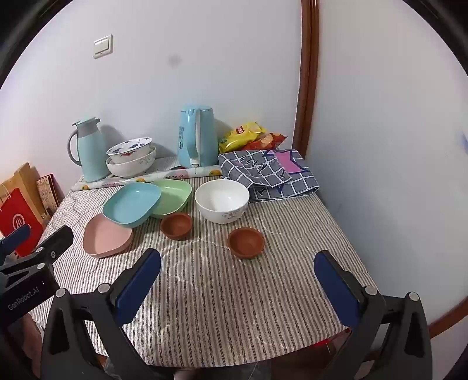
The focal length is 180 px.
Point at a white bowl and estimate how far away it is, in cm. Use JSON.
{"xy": [221, 201], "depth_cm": 44.9}
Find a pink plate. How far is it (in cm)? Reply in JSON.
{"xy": [106, 238], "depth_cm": 34.4}
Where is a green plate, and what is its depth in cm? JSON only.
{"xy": [176, 191], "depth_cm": 49.7}
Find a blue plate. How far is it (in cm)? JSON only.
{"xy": [129, 207], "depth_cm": 38.8}
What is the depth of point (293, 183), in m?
0.514
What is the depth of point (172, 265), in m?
0.318
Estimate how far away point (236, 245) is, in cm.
35.1
